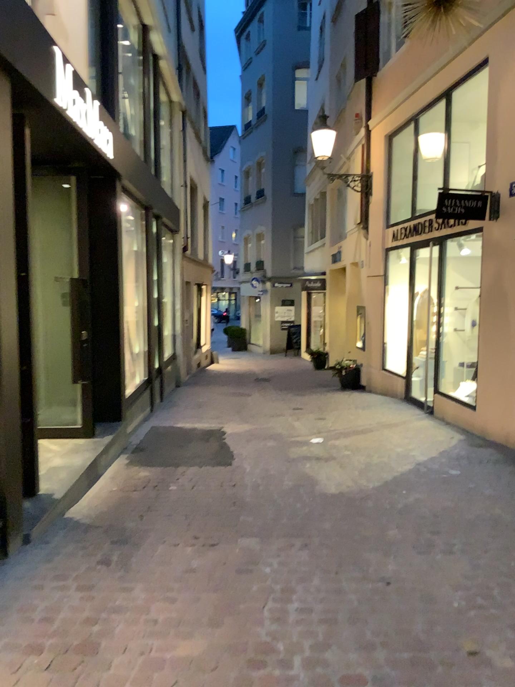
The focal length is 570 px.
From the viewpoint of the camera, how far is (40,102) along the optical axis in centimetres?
357

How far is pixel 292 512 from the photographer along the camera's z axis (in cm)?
411

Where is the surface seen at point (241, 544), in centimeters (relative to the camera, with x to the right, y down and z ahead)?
(-9, 127, 347)

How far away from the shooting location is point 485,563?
317cm

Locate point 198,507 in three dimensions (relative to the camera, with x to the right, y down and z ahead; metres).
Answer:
(-0.43, 1.26, 4.20)

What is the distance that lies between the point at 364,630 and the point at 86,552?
165cm

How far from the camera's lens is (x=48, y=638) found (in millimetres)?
2408

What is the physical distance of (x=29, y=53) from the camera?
10.6 ft

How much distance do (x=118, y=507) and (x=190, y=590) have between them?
4.78ft

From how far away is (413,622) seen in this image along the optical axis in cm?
259

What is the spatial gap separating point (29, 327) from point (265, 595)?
1.98 metres

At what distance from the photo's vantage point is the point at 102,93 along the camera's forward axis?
4.80 metres

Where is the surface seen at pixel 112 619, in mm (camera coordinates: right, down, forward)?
(-640, 1264, 2549)

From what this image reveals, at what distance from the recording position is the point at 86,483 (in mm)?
4551

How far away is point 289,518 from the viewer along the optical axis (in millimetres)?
3990

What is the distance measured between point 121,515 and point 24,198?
2187 millimetres
